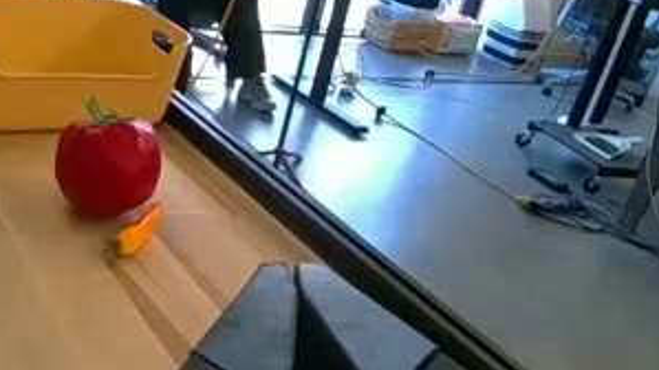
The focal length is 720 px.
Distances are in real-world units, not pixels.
1. Kindly provide the distance between the spot at (503, 300) and the spot at (642, 238). No need to be exact.
3 feet
2. How far back from the lens is the spot at (503, 300)? No need to be exact.
8 feet
3. i need the depth for the spot at (558, 23)
No need to be exact.
18 feet
